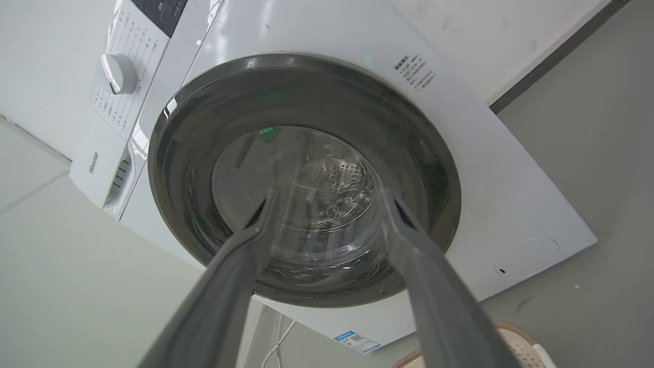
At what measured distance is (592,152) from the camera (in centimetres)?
50.2

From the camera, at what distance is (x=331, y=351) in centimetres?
86.9

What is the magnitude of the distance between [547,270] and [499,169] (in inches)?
10.92

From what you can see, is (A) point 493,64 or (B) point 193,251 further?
(A) point 493,64

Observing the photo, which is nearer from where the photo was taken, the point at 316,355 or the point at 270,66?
the point at 270,66

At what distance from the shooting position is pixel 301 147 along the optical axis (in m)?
0.41

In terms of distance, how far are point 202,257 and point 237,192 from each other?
14.0 centimetres

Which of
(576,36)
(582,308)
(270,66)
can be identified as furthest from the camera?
(576,36)

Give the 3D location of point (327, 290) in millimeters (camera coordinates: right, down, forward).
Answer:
(3, 210, 493)

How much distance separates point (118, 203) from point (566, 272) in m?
0.81

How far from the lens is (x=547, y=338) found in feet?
1.33

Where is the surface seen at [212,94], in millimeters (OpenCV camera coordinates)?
(-137, -108, 305)

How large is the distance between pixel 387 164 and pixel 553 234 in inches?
12.75

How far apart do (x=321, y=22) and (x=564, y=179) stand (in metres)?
0.60

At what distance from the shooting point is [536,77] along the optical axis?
2.492ft

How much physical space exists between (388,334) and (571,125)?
673mm

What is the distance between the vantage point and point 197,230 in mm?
451

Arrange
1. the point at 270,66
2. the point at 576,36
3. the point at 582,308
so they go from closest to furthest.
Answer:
1. the point at 270,66
2. the point at 582,308
3. the point at 576,36

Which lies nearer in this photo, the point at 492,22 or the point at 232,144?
the point at 232,144

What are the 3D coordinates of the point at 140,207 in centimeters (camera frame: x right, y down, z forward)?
(-33.0, 4.3, 44.5)

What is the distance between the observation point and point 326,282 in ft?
1.62

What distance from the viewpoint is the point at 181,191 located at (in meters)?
0.41

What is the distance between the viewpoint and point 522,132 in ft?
2.29
